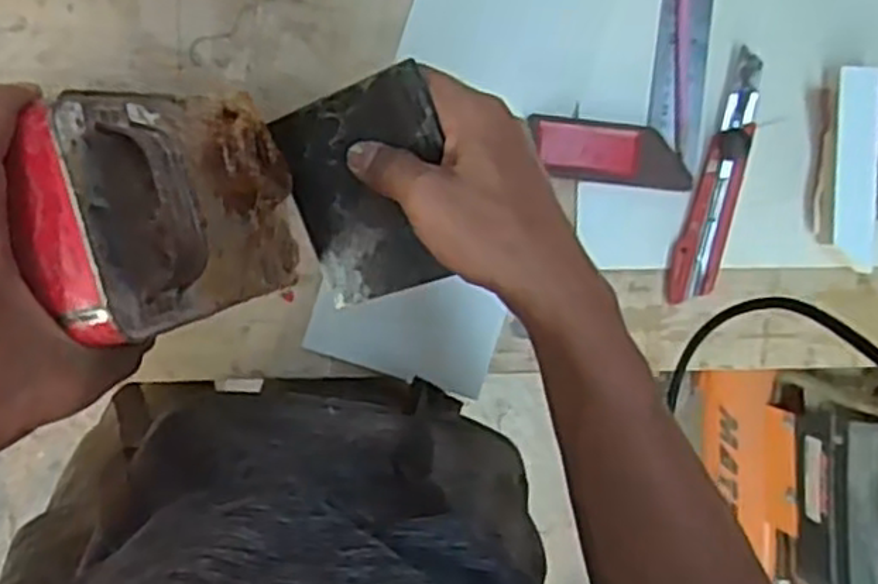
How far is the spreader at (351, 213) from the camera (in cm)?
46.5
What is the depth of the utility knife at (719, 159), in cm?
63.3
